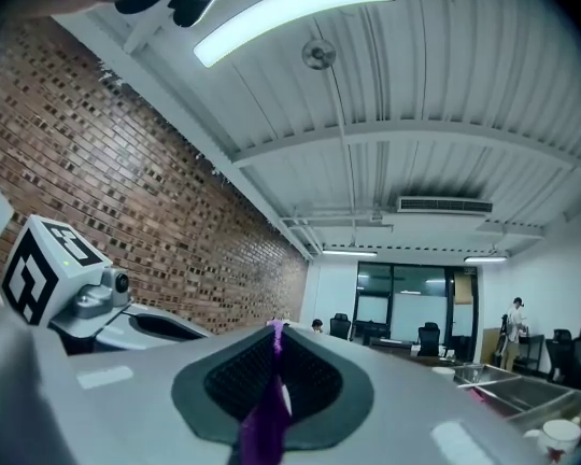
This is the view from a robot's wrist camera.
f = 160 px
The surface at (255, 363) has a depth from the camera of 72 mm.
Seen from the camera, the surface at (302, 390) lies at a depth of 66 mm.
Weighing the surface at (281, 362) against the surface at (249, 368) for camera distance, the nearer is the surface at (249, 368).
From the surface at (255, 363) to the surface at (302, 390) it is 30 mm.
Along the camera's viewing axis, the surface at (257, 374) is 72 mm out.
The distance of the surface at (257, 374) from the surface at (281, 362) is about 22 mm.
